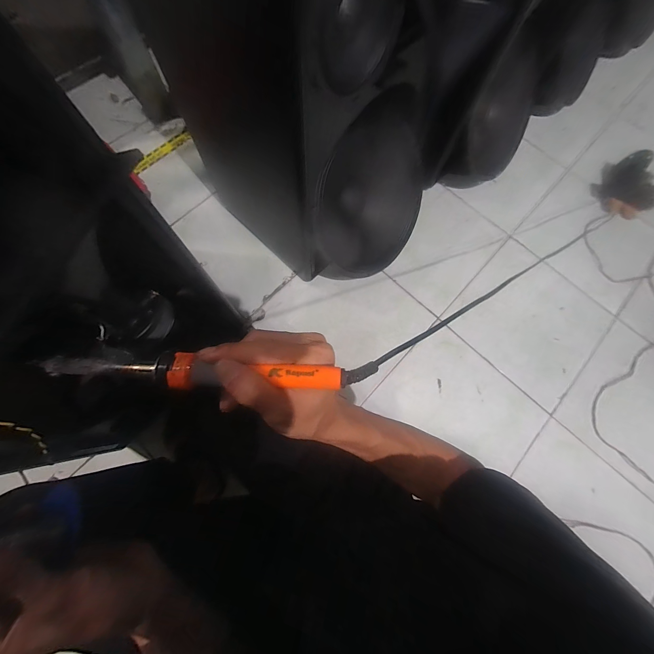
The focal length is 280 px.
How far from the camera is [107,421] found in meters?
0.619

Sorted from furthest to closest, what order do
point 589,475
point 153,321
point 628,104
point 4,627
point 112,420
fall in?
point 628,104
point 589,475
point 112,420
point 153,321
point 4,627

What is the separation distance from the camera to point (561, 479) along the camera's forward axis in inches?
28.79

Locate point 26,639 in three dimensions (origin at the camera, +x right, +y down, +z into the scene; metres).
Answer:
(-0.196, 0.204, 0.185)

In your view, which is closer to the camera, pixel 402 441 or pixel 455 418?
pixel 402 441

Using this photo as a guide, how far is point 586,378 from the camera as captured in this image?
0.796 meters

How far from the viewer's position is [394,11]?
14.50 inches

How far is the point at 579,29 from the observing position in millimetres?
894

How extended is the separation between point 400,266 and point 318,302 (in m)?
0.280

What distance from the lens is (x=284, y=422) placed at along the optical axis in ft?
0.685

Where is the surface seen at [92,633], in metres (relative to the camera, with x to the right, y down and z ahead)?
(-0.167, 0.218, 0.201)

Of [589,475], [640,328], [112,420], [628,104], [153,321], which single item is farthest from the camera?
[628,104]

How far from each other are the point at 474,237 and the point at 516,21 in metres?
0.497

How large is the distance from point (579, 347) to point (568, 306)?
0.413ft

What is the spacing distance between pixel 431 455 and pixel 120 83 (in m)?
1.556

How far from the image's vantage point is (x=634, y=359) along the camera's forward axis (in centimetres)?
81.0

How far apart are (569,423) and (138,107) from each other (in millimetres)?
1717

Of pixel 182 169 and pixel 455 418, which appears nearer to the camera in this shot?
pixel 455 418

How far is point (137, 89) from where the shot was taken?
0.934 m

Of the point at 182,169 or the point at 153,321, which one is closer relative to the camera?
the point at 153,321

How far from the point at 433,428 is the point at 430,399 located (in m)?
0.074

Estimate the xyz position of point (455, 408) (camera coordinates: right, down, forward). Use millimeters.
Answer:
(348, 222, 767)

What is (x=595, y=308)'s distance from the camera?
2.801 ft
